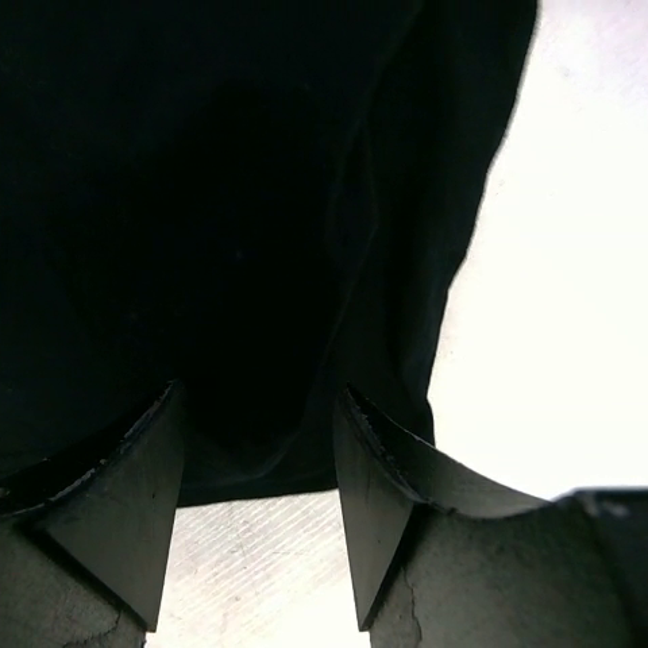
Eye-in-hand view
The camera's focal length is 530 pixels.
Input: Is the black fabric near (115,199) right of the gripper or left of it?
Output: left
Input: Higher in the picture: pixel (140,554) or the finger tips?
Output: the finger tips
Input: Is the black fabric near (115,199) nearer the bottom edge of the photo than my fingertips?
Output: no
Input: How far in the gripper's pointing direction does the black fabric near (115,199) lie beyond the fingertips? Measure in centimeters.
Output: 3.6
